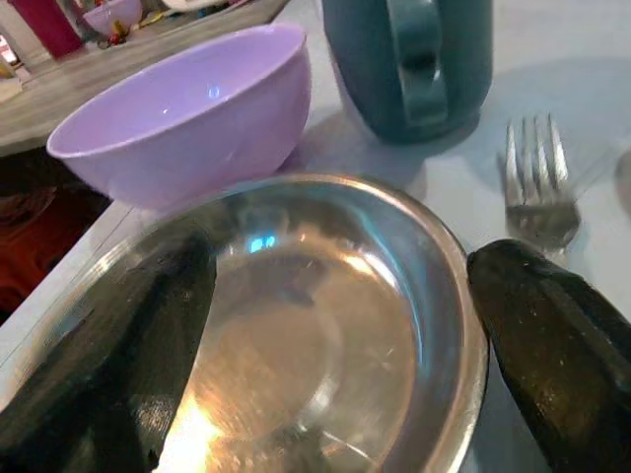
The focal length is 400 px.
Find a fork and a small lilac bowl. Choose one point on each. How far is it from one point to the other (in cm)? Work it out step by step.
Fork: at (542, 212), depth ≈ 13.9 cm
Small lilac bowl: at (211, 118), depth ≈ 14.9 cm
Gap in the image plane ≈ 12.3 cm
Depth gap = 14.9 - 13.9 = 1.0 cm
Straight-line distance = √(gap in the image plane² + depth gap²) = √(12.3² + 1.0²) = 12.3 cm
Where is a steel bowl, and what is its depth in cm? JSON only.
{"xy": [340, 360], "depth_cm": 12.2}
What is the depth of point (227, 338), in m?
0.145
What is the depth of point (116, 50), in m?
0.762
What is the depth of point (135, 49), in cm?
70.6
